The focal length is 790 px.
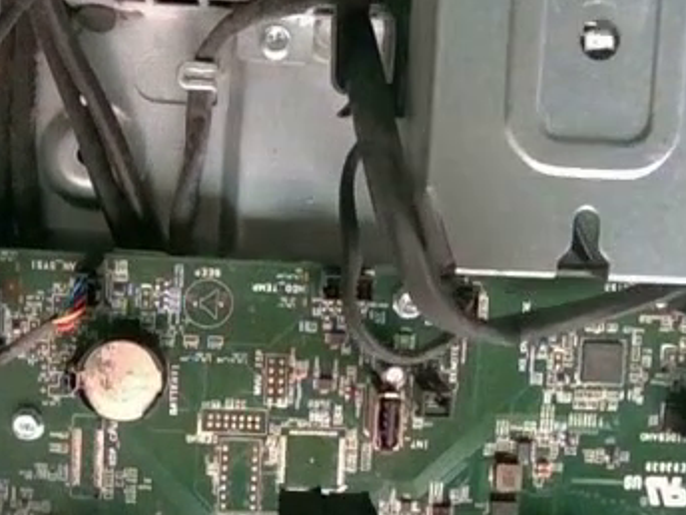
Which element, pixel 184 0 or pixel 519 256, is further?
pixel 184 0

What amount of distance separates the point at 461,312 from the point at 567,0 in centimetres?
6.1

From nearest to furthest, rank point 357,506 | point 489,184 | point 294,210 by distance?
point 489,184, point 357,506, point 294,210

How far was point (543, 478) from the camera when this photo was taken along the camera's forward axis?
217 millimetres

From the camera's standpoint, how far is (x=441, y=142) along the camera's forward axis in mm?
119

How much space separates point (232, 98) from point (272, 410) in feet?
0.273

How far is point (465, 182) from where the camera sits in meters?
0.120

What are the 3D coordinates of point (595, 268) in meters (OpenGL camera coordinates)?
(0.039, -0.002, -0.125)

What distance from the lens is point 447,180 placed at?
0.120 meters

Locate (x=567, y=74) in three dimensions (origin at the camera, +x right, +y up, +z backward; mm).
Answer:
(33, 27, -119)

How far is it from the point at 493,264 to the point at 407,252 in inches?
0.64

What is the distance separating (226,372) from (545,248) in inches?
4.16

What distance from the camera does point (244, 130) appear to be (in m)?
0.211

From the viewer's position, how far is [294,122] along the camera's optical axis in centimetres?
21.3

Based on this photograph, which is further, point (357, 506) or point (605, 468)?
point (605, 468)

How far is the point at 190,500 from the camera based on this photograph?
20.6 centimetres

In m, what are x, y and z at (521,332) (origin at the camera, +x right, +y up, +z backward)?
(0.043, -0.018, -0.195)

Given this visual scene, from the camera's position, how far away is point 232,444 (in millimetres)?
206

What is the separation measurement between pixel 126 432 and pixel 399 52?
0.124 m

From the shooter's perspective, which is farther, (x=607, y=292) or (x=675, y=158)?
(x=607, y=292)

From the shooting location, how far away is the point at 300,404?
0.207 metres

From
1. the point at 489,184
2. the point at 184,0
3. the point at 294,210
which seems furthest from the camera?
the point at 294,210

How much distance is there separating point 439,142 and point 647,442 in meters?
0.138
